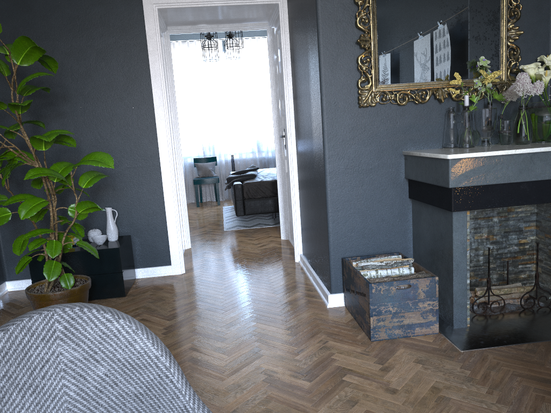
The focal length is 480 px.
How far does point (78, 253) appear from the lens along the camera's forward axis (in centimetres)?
349

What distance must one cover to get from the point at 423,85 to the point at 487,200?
861mm

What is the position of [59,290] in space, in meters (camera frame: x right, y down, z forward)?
(-1.32, 0.46, 2.92)

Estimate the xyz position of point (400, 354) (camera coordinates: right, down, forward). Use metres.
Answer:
(0.63, 0.71, 2.40)

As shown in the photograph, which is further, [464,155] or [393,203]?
[393,203]

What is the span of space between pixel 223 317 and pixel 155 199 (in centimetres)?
141

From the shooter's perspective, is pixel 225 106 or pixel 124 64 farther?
pixel 225 106

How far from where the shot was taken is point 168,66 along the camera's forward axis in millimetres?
4718

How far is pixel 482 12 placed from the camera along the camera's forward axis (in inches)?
115

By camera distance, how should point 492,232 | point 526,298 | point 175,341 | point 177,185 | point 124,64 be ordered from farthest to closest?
point 177,185 > point 124,64 > point 492,232 > point 526,298 > point 175,341

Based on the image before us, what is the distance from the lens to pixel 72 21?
3716 millimetres

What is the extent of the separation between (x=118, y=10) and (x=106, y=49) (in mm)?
316

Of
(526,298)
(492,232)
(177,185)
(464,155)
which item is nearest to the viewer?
(464,155)

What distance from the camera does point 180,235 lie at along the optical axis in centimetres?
407

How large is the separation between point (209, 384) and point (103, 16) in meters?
2.97

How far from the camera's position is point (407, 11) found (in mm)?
2862

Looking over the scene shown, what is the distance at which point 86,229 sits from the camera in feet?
13.1

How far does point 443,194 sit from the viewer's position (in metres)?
2.58

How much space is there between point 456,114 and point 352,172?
72 cm

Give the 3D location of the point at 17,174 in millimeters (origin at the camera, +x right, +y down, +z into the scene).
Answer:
(-2083, -320, 3852)

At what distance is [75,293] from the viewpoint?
2.87 meters

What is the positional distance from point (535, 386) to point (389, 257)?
3.43ft

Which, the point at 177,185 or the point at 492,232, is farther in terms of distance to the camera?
the point at 177,185
